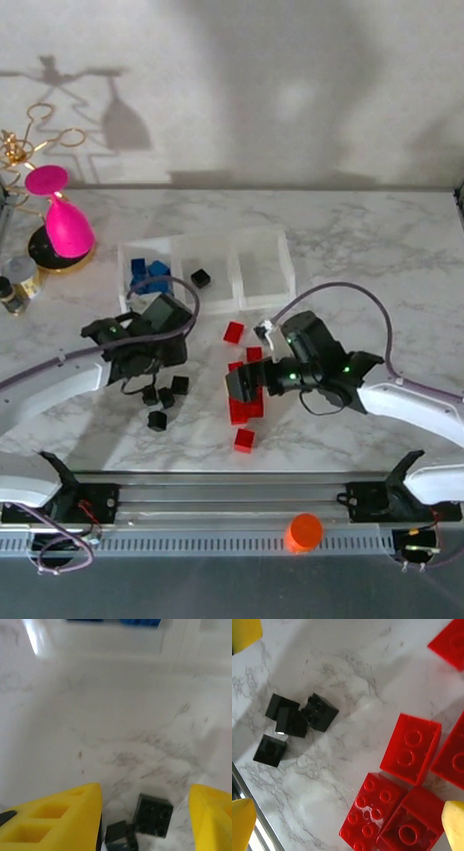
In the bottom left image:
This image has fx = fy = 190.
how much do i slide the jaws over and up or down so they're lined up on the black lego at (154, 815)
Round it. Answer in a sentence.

Pointing the fingers straight at the black lego at (154, 815) calls for a shift of 1 cm to the right and 8 cm down.

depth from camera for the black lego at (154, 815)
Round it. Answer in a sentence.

The picture puts the black lego at (154, 815) at a depth of 17 cm.

